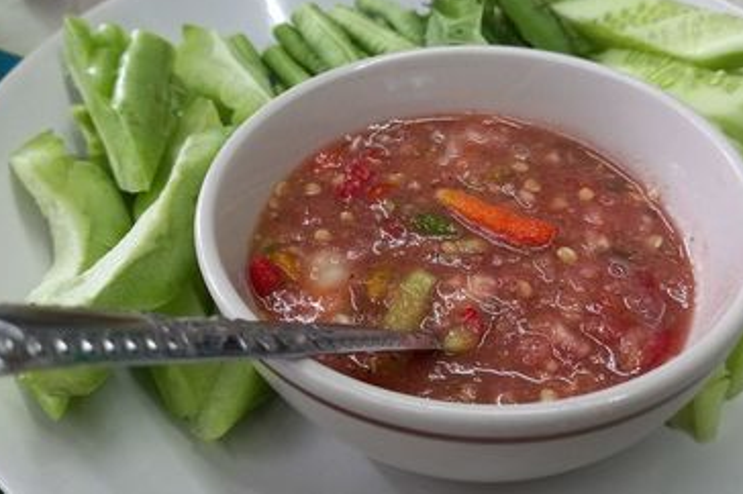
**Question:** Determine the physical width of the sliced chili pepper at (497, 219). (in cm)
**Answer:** Approx. 0.7 cm

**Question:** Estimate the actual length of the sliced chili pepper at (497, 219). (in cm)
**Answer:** Approx. 2.8 cm

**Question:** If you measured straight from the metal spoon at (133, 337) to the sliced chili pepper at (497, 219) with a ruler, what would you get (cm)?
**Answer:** Approx. 11.3 cm

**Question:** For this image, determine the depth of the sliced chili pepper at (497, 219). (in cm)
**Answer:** Approx. 35.9 cm

